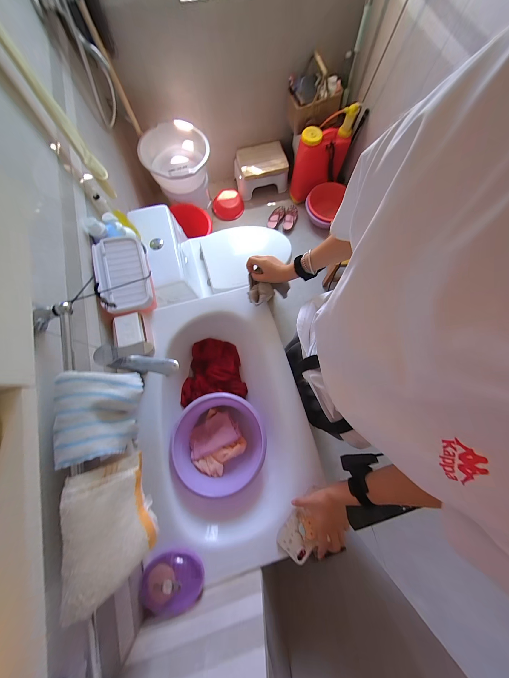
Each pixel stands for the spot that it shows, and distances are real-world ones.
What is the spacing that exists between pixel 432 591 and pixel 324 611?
116.3 cm

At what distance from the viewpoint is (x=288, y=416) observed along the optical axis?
69.0cm

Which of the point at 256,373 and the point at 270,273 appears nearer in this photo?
the point at 270,273

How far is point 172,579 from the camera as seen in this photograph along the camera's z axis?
45.2 centimetres

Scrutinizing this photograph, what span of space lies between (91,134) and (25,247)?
2.294ft

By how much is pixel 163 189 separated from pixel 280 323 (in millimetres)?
1149

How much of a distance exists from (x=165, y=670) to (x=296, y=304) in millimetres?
1454

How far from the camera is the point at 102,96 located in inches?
44.42

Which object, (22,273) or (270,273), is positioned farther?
(22,273)

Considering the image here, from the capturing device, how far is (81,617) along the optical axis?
26.9cm

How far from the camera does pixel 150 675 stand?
0.343 m

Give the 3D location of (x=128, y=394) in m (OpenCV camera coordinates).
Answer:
(-0.238, 0.104, 0.408)

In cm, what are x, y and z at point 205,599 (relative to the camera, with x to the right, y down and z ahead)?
(-10.4, 55.1, 45.5)

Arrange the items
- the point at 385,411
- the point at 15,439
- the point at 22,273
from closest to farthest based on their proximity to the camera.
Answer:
the point at 15,439
the point at 385,411
the point at 22,273

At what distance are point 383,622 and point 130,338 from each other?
3.431ft

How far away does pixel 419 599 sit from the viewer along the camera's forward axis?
1195mm

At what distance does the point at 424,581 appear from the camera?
1.240 m

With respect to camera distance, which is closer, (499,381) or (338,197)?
(499,381)

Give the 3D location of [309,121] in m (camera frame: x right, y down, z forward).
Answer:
(0.374, -1.478, 1.464)

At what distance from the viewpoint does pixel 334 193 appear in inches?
64.34

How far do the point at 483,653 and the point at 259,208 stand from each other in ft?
9.520

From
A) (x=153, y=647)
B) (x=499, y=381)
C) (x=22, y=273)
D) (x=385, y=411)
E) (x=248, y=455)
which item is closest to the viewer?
(x=499, y=381)

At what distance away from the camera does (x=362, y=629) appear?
1.913 feet
